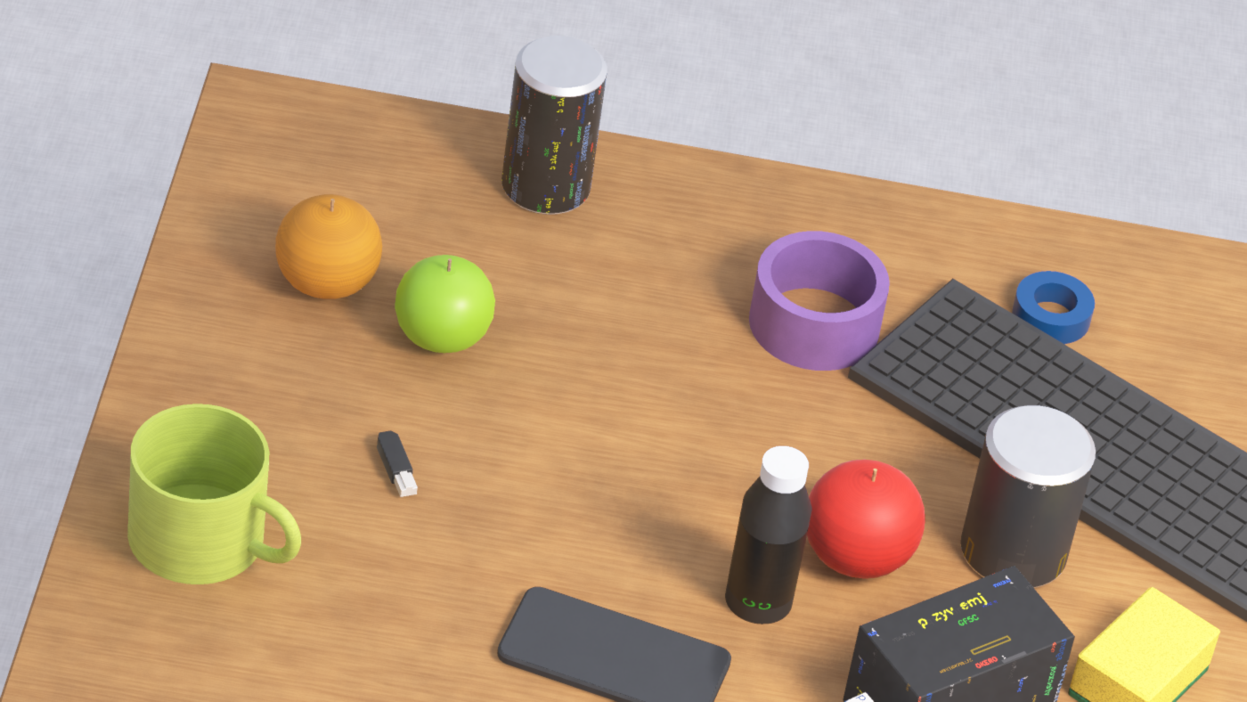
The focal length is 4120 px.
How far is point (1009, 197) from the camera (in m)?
4.211
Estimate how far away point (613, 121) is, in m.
4.228
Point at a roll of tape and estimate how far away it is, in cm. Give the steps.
Pixel: (1059, 294)
Edges: (1021, 282), (1089, 322)
Apparent size = √((1089 - 1021)² + (322 - 282)²) = 79 px
Real size ≈ 5.9 cm
Depth = focal length × real size / apparent size = 4120 × 5.9 / 79 = 307.7 cm
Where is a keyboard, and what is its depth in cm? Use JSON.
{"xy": [1136, 437], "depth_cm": 289.0}
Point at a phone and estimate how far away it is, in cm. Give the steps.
Pixel: (610, 651)
Edges: (510, 621), (718, 690)
Apparent size = √((718 - 510)² + (690 - 621)²) = 219 px
Real size ≈ 14.5 cm
Depth = focal length × real size / apparent size = 4120 × 14.5 / 219 = 272.8 cm
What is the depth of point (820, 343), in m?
2.909
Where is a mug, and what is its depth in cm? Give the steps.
Pixel: (202, 496)
Edges: (176, 406), (226, 579)
Apparent size = √((226 - 176)² + (579 - 406)²) = 180 px
Real size ≈ 11.9 cm
Depth = focal length × real size / apparent size = 4120 × 11.9 / 180 = 272.4 cm
